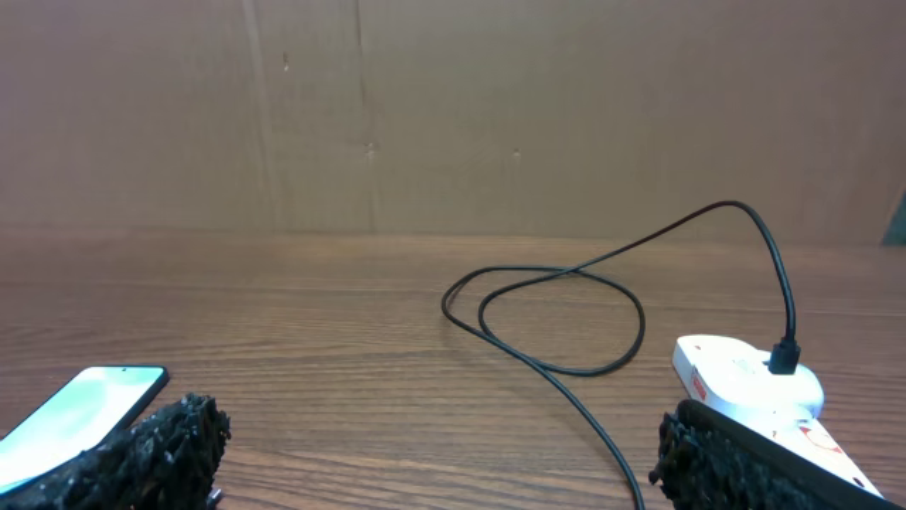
how far in front of the tool tip is the phone, along the approach
[cm] Digits only. 20.3
How much do the fingers need to go left or right to get in line with the phone? [cm] Digits only. Use signs: + is right. -26.7
